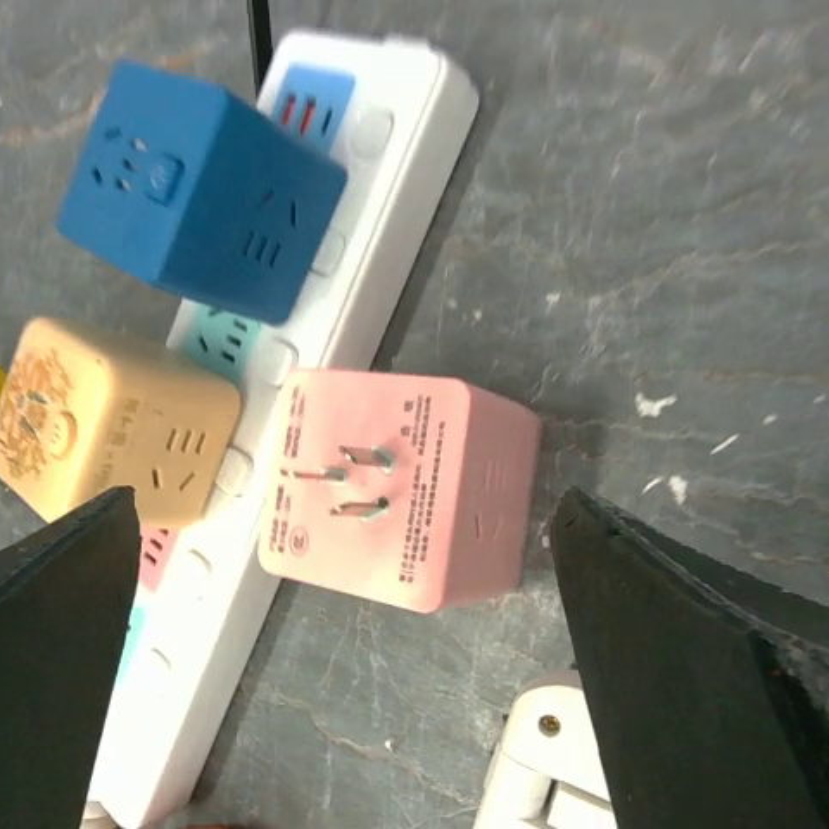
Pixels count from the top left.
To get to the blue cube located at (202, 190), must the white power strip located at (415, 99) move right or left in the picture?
Left.
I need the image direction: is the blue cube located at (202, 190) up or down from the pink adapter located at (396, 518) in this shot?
Up.
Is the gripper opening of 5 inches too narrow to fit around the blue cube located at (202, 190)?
No.
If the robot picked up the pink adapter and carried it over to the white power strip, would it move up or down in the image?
Up.
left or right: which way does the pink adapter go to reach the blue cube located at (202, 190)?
Left.
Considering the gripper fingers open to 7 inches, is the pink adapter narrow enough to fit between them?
Yes.
